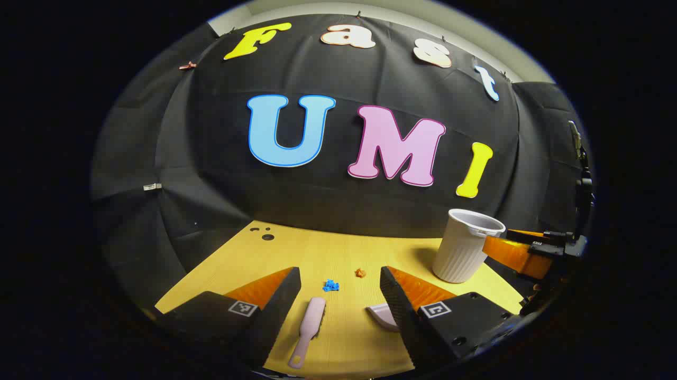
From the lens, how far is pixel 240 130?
0.502m

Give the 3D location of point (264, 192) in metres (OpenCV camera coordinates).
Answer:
(-0.284, -0.003, 0.612)

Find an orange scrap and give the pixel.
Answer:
[360,273]

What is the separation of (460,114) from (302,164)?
25.97 inches

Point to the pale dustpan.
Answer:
(382, 316)

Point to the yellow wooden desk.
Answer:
[328,250]

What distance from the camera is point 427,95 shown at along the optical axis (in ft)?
1.467

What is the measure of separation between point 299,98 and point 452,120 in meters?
0.568

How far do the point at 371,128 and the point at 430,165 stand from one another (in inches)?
10.54

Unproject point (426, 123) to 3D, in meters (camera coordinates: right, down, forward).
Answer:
(0.310, -0.277, 0.490)

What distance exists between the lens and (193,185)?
570 mm

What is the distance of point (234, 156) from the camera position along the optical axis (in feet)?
1.783

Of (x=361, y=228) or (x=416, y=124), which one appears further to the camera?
(x=361, y=228)

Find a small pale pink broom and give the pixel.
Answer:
(308, 331)

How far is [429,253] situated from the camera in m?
0.589

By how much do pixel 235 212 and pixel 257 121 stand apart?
0.449 metres

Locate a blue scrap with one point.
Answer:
[331,286]

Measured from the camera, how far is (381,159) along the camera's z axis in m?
0.550

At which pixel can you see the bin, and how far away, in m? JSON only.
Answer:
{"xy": [464, 243], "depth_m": 0.350}

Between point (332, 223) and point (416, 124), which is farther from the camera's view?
point (332, 223)

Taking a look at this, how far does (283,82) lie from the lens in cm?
43.3

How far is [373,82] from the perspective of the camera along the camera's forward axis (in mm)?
438
